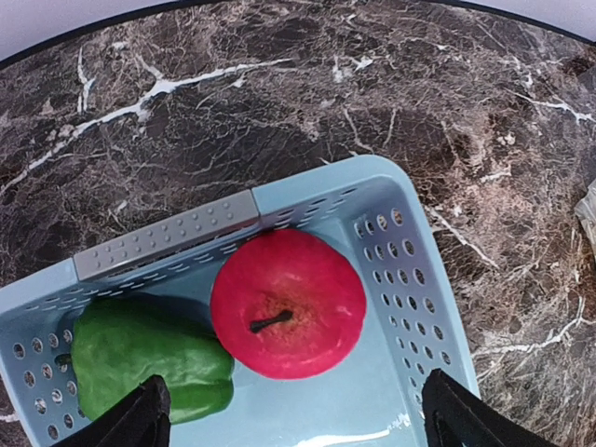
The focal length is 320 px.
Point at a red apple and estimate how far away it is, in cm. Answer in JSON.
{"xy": [289, 298], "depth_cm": 13.4}
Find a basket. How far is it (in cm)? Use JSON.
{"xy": [426, 330], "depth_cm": 14.5}
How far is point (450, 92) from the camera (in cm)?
24.5
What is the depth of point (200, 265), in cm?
18.9
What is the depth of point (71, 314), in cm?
16.2
